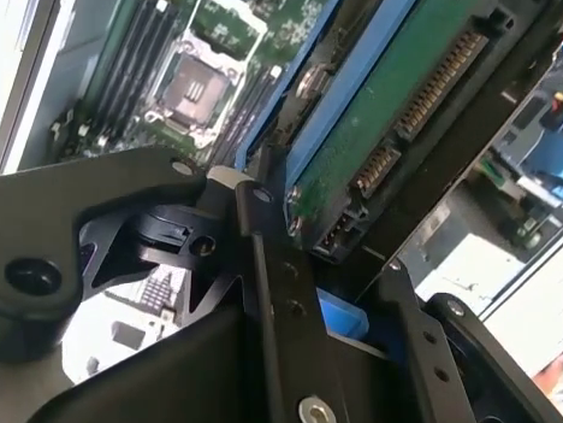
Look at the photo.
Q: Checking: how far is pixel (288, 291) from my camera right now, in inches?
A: 3.4 inches
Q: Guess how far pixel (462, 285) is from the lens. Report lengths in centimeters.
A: 40.8 centimeters
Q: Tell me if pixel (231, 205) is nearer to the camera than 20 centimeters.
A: yes
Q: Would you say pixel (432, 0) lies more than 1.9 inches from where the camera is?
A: yes
